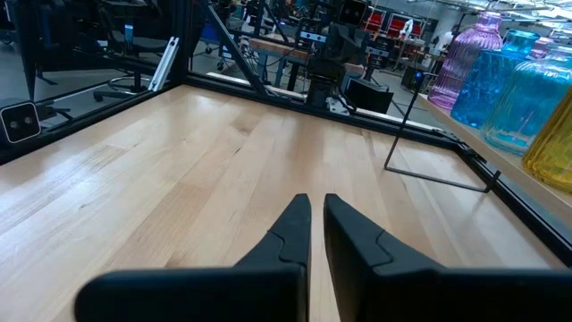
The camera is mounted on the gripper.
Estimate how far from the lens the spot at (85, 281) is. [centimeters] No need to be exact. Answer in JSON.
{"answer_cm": 23}

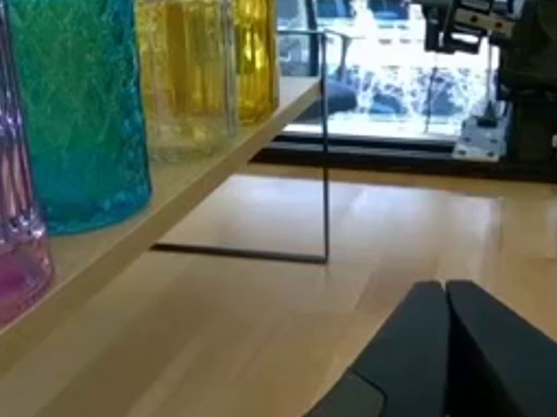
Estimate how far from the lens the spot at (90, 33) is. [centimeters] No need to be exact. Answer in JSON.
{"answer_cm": 27}

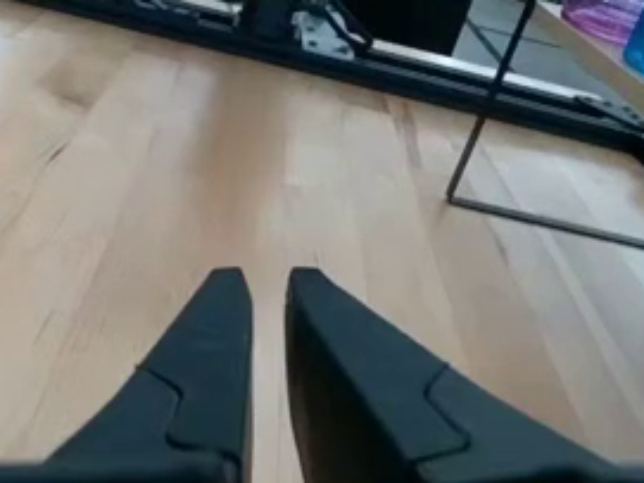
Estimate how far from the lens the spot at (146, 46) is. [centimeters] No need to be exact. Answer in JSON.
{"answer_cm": 68}

